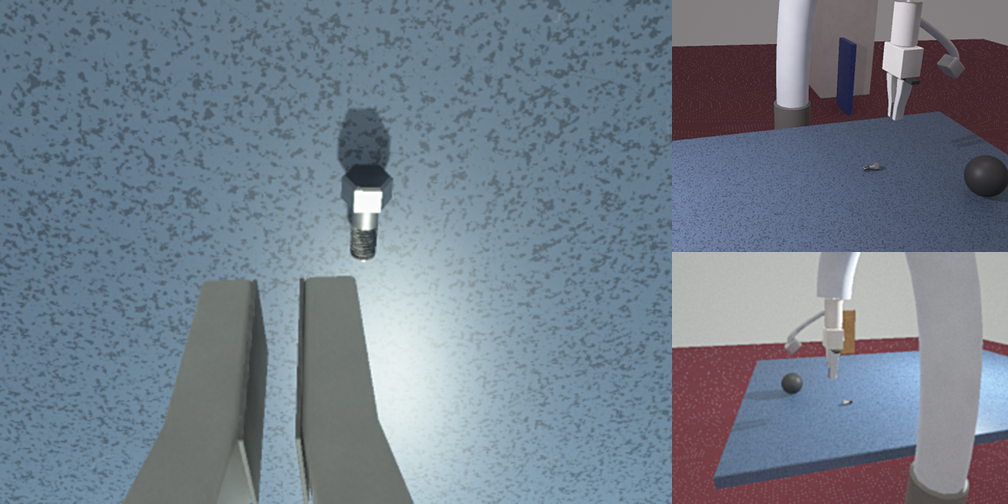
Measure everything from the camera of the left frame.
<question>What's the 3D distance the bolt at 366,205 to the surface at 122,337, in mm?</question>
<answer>108 mm.</answer>
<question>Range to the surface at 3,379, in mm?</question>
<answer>268 mm.</answer>
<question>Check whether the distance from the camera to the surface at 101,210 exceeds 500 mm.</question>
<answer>No.</answer>
